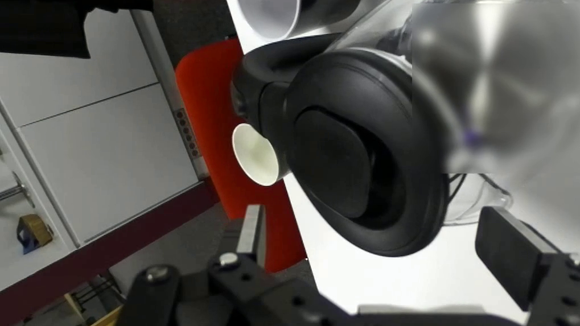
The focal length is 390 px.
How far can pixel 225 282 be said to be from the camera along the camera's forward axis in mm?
104

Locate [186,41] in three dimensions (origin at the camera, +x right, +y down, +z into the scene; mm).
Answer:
(-521, -614, 1987)

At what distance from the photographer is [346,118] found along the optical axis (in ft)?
0.610

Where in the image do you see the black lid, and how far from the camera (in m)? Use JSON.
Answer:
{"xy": [334, 164], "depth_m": 0.200}

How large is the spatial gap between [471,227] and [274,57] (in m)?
0.294

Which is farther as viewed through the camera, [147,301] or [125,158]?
[125,158]

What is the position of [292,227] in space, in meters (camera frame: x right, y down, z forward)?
(0.006, 0.131, 0.788)

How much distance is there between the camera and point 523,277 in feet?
0.417

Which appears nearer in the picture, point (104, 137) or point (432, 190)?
point (432, 190)

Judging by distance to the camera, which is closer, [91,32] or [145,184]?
[91,32]

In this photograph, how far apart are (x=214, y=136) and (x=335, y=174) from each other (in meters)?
0.543

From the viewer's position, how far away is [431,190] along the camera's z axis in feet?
0.545

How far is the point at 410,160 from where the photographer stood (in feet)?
0.548

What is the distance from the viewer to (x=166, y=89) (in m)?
2.132

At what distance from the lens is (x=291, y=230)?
78.9cm

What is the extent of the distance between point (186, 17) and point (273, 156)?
160.2cm

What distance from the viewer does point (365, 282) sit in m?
0.600

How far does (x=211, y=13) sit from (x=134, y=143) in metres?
0.769
